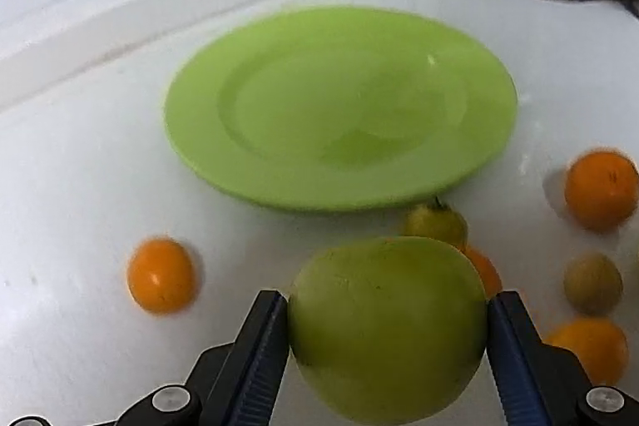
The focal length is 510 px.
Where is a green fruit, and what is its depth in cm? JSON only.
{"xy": [385, 319], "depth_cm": 10.2}
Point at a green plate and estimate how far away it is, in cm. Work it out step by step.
Pixel: (330, 108)
Endpoints: (165, 108), (516, 108)
Span in pixels = 516 - 165 = 351 px
Physical span ~ 21.4 cm
Depth = focal length * physical span / span in pixels = 510 * 21.4 / 351 = 31.1 cm
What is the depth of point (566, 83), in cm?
36.2
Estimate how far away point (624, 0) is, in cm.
50.1
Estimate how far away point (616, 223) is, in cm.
24.0
